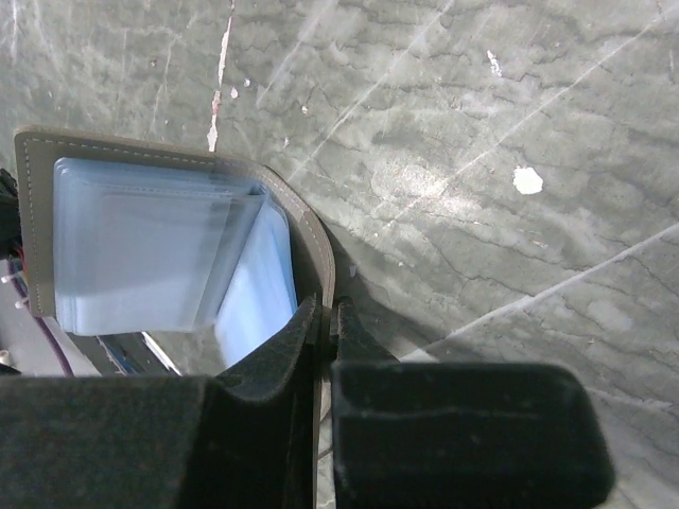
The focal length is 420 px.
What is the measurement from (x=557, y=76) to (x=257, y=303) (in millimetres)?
131

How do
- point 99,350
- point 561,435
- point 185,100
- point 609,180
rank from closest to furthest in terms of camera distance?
1. point 561,435
2. point 609,180
3. point 185,100
4. point 99,350

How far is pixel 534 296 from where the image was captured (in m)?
0.115

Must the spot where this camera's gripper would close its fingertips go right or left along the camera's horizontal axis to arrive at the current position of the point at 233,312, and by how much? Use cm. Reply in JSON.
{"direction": "left", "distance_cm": 4.8}

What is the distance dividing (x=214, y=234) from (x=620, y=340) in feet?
0.452

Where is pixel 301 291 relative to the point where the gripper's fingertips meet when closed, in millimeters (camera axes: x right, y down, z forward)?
(-15, -1, 16)

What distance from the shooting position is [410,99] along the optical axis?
0.385 feet

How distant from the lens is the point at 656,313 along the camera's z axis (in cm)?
9.8

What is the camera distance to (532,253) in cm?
11.1

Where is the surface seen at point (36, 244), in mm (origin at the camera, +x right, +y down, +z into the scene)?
(-113, -3, 150)

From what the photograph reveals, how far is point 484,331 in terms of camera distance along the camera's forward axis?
5.03 inches

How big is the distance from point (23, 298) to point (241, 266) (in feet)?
1.340

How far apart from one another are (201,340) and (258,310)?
0.092m

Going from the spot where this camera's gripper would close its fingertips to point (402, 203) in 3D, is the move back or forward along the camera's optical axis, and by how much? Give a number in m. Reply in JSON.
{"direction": "back", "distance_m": 0.019}

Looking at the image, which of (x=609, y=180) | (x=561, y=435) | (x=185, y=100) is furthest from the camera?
(x=185, y=100)

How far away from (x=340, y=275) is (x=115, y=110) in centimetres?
15.6

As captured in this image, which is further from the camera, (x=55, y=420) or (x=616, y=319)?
(x=616, y=319)

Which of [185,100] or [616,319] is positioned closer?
[616,319]

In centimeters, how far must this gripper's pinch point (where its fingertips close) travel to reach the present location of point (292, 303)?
1.9

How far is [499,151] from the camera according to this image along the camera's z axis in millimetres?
107

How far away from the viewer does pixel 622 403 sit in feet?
0.360

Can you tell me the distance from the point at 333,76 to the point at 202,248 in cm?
8.4

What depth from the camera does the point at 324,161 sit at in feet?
0.470

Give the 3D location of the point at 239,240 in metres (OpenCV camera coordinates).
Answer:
(-0.044, -0.005, 0.168)

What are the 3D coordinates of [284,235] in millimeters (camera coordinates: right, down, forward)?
(-23, -6, 156)

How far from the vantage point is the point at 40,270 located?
0.519 ft

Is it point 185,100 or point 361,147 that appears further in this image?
point 185,100
